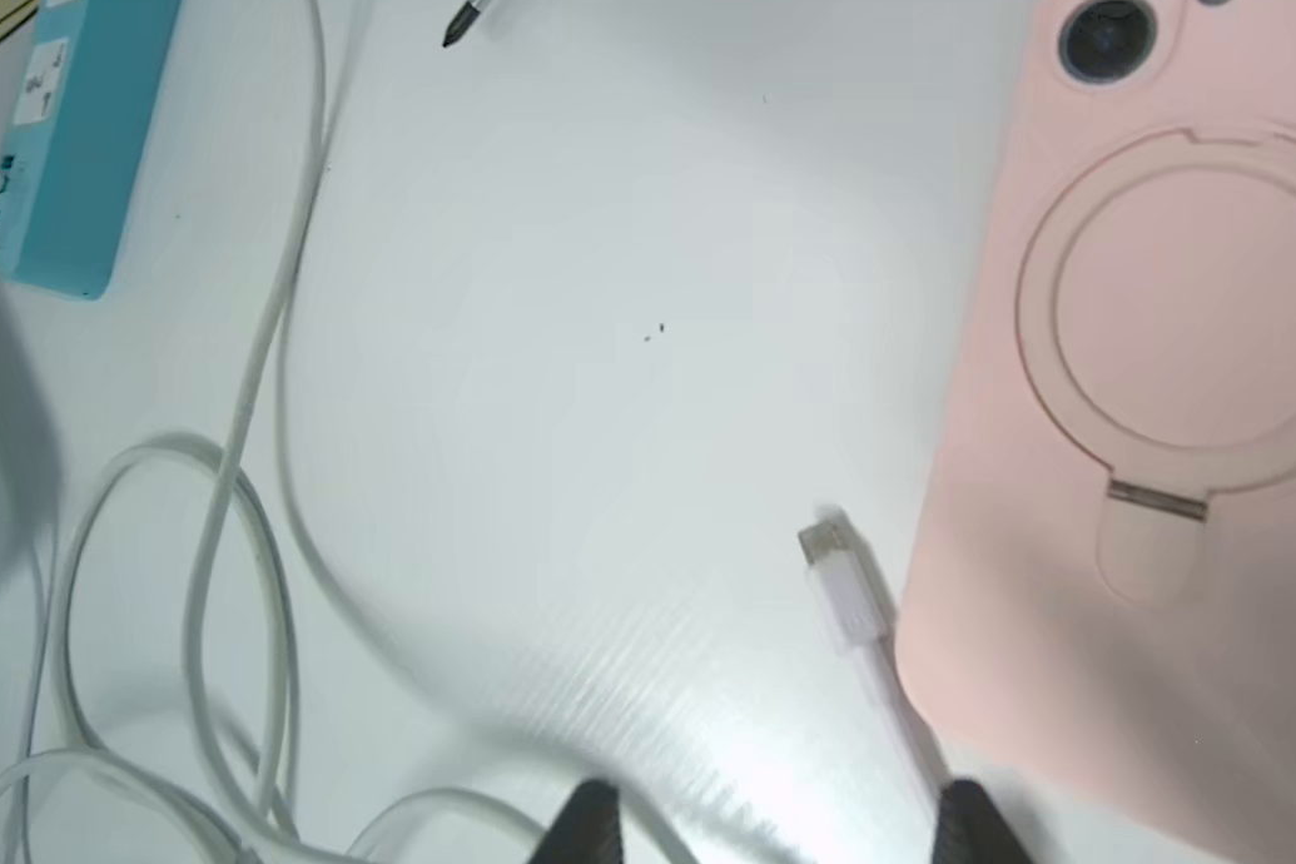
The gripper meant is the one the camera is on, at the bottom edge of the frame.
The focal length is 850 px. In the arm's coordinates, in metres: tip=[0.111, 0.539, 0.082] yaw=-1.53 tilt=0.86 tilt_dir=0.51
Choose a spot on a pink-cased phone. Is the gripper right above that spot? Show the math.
Pink-cased phone: pixel (1188, 532)
Spot straight below the gripper: (937, 747)
Error right in the image ≈ 0.043 m
Error up in the image ≈ 0.033 m
Image right, in the arm's axes = (cos(yaw), sin(yaw)) = (cos(-1.53), sin(-1.53)) = (0.041, -0.999)
Image up, in the arm's axes = (-sin(yaw), cos(yaw)) = (0.999, 0.041)
Move = error right × image right + error up × image up = 0.043 × (0.041, -0.999) + 0.033 × (0.999, 0.041) = (0.035, -0.042) m
Target = tip + move = (0.111, 0.539) + (0.035, -0.042) = (0.146, 0.497) m
Length of the move = √(0.035² + (-0.042)²) = 0.055 m
Lined up (within 0.02 m)? 0.055 ≥ 0.02, so no
